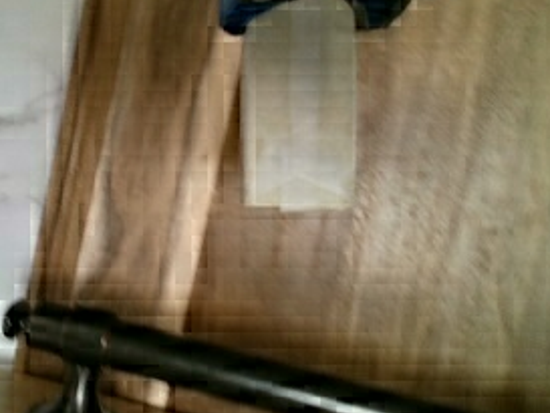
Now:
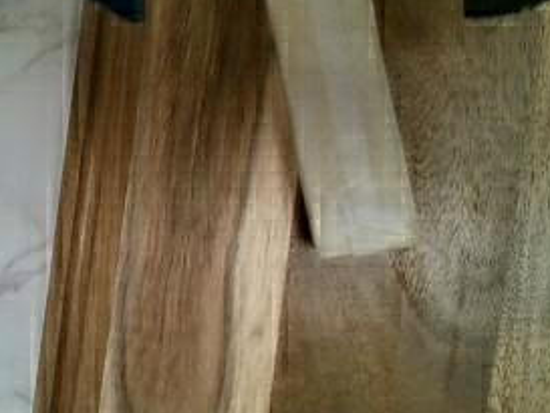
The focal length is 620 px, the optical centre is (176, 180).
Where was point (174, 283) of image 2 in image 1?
[151, 118]
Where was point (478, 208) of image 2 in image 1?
[365, 78]
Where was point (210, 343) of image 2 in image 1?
[173, 162]
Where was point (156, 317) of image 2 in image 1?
[136, 141]
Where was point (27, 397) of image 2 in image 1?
[36, 200]
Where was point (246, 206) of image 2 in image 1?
[208, 66]
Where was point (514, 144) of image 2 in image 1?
[395, 35]
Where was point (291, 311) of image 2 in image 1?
[231, 142]
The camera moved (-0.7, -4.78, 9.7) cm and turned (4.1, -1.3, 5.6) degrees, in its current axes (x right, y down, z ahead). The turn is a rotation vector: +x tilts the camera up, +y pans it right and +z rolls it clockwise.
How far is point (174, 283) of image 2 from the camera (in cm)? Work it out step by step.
Match in image 1: (151, 118)
Lens distortion: small
With the camera's turn undone = (151, 118) rotated by (-4.1, 1.3, -5.6) degrees = (161, 165)
Shift in y = 165 − 283 = -118 px
Pixels from centre = 165 − 180 = -15 px
Depth = (focal length × move down − pixels from centre × move ahead) / shift = (620 × (-4.78) − (-15) × 9.7) / (-118) = (-2963.6 − (-145.5)) / (-118) = -2818.1 / (-118) = 23.9 cm
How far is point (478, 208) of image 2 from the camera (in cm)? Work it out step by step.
Match in image 1: (365, 78)
Lens distortion: small
With the camera's turn undone = (365, 78) rotated by (-4.1, 1.3, -5.6) degrees = (370, 104)
Shift in x = 370 − 478 = -108 px
Pixels from centre = 370 − 176 = 194 px
Depth = (focal length × move right − pixels from centre × move ahead) / shift = (620 × (-0.7) − 194 × 9.7) / (-108) = (-434 − 1881.8) / (-108) = -2315.8 / (-108) = 21.4 cm
